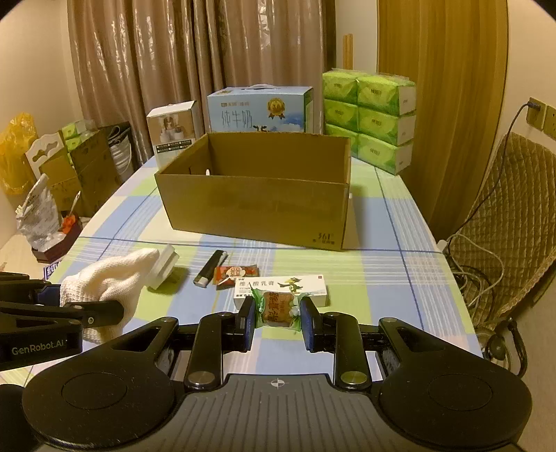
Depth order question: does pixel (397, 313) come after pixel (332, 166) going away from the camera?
no
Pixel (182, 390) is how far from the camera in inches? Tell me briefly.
Approximately 2.1 inches.
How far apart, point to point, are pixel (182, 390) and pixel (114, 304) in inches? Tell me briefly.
Looks like 5.8 inches.
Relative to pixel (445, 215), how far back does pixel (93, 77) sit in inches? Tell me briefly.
Around 14.2 inches deeper.
